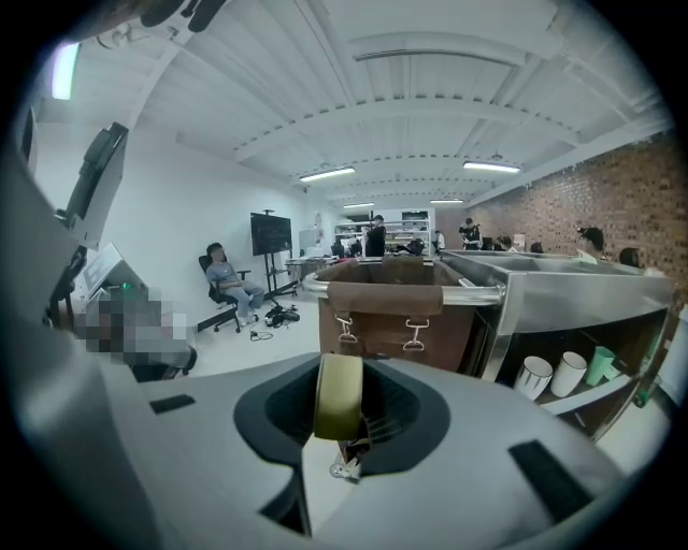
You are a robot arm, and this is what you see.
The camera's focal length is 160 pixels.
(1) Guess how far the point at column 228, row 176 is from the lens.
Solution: 250.0 cm
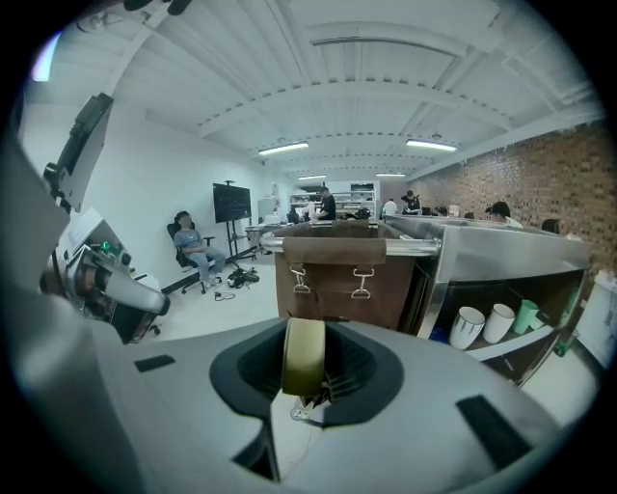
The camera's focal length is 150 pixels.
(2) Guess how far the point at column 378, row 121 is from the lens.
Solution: 237.9 cm
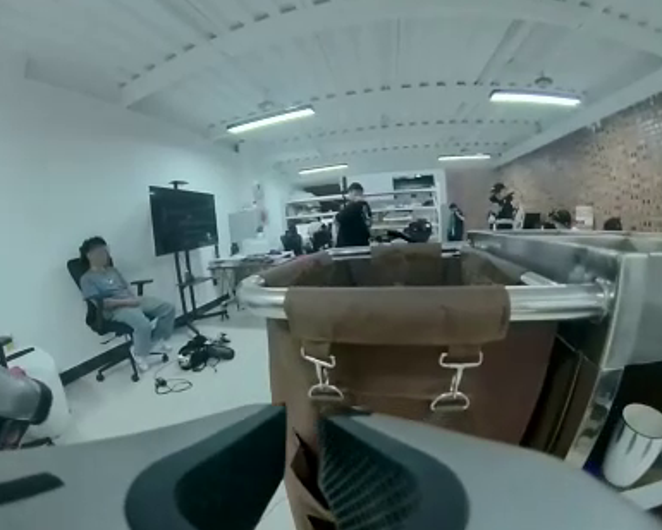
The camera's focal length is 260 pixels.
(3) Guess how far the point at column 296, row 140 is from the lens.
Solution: 489.4 cm
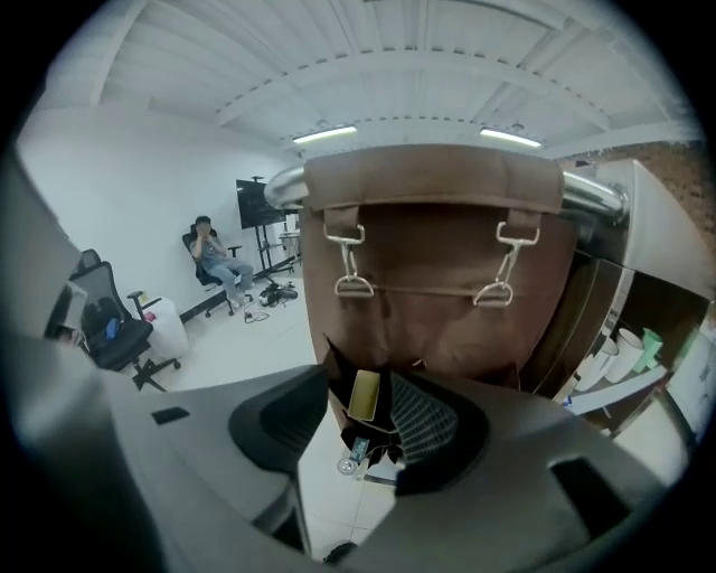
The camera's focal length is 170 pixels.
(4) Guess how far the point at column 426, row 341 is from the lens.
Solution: 15.2 cm
